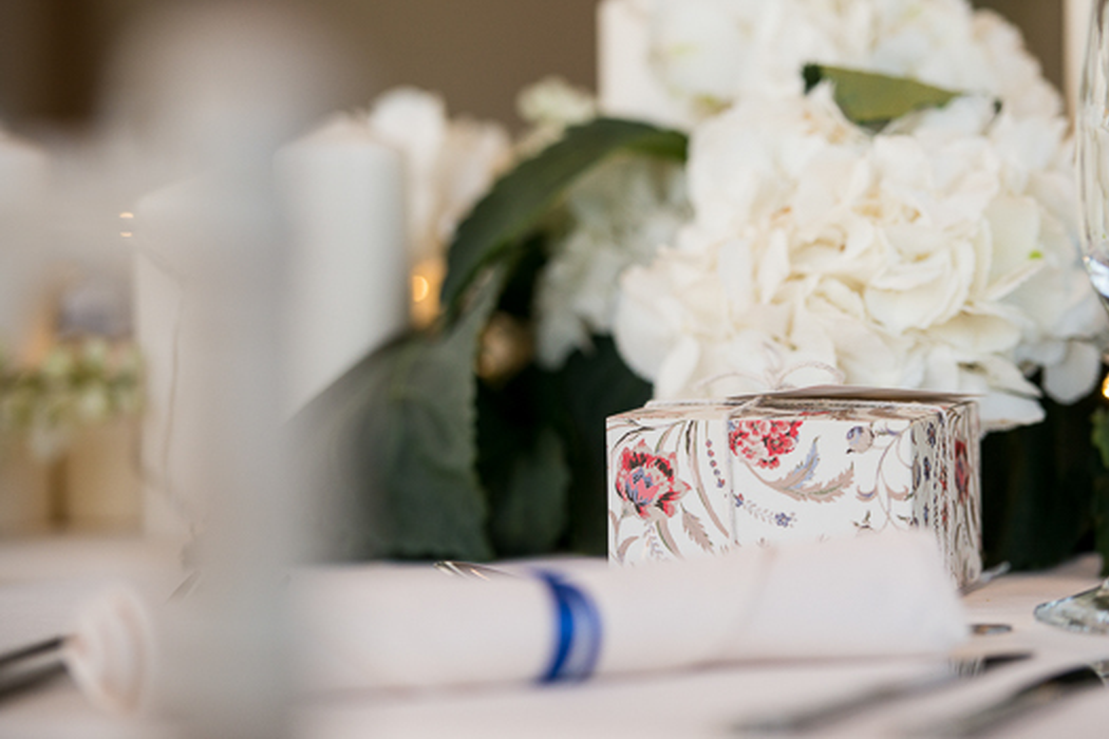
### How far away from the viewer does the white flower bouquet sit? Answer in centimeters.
66.3

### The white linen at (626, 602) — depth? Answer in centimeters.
47.9

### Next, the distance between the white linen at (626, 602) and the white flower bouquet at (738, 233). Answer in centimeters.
21.3

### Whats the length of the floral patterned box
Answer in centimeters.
11.2

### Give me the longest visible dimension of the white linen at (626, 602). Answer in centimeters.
22.6

